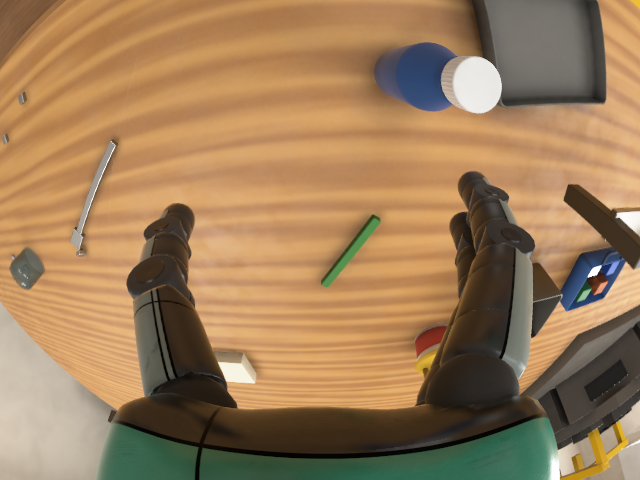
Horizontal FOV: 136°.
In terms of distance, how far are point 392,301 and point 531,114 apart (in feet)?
1.22

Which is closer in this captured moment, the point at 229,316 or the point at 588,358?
the point at 229,316

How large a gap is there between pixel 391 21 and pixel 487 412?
1.037ft

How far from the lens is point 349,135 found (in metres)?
0.29

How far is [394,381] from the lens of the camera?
25.74 inches

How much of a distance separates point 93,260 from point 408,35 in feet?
2.11

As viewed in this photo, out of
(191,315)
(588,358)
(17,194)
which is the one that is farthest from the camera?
(588,358)

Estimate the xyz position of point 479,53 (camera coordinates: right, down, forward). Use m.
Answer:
(0.183, -0.214, 0.219)

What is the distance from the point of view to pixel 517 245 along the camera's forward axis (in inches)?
2.51

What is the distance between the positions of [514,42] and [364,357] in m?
0.63

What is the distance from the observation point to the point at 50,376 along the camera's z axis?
136.7cm

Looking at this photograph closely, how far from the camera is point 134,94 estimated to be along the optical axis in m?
0.25

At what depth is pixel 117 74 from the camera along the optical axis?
0.23m

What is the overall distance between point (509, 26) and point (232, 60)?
325 millimetres

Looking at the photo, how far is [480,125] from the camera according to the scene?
0.891 ft

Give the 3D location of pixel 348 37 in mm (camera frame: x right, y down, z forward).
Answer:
(30, -210, 224)

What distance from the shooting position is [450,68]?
4.31 inches

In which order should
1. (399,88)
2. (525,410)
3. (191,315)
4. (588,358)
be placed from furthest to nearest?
(588,358) → (399,88) → (191,315) → (525,410)

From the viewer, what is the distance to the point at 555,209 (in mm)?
333

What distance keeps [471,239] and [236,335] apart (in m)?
0.52

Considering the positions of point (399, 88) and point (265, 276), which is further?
point (265, 276)

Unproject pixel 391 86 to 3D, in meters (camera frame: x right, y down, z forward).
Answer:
(0.059, -0.126, 0.192)

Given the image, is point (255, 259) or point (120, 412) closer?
point (120, 412)
